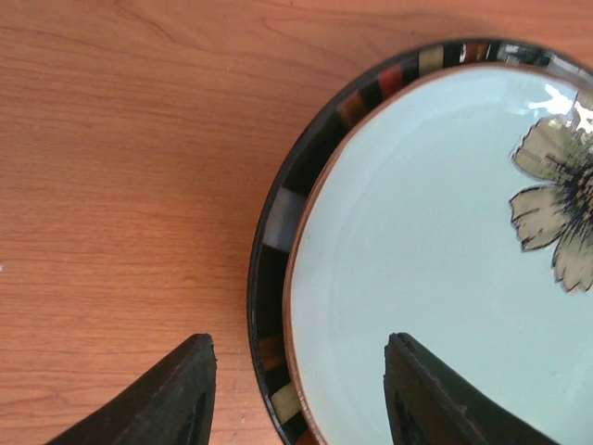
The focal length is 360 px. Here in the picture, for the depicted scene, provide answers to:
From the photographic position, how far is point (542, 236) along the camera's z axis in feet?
0.56

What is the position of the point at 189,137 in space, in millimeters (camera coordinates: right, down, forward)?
(-50, -41, 173)

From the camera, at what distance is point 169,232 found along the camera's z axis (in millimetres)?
170

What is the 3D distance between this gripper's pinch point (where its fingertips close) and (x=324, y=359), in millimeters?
51

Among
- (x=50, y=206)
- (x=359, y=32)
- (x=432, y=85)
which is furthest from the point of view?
(x=359, y=32)

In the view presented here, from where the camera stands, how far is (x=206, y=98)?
0.575ft

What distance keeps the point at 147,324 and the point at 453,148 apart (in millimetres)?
159

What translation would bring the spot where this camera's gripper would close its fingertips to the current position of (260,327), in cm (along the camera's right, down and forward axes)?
(-1.3, 0.4, 3.9)

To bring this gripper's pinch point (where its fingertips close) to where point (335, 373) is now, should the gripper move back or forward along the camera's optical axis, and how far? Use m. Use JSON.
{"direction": "forward", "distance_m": 0.048}

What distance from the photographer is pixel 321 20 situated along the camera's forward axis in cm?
18.7

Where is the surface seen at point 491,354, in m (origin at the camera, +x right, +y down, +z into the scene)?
(0.092, 0.061, 0.167)

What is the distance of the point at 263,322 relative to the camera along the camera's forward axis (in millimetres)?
135

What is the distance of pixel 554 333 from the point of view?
0.555ft

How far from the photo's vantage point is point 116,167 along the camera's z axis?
16.7 centimetres

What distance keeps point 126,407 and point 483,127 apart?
0.17m

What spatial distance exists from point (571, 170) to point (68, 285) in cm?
23.7

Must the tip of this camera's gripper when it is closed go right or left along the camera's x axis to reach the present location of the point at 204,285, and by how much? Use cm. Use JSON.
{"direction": "left", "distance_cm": 4.3}

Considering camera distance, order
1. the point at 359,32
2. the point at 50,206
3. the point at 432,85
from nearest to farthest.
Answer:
the point at 432,85
the point at 50,206
the point at 359,32

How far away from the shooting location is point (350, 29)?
18.9cm

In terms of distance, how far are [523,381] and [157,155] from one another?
0.20 m

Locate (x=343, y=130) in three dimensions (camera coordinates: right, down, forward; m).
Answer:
(0.019, -0.036, 0.139)

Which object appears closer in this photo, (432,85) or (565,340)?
(432,85)

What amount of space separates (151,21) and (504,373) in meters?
0.23

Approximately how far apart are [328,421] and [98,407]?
0.10m

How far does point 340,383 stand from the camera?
0.470 feet

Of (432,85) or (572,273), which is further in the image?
(572,273)

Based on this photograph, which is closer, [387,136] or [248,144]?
[387,136]
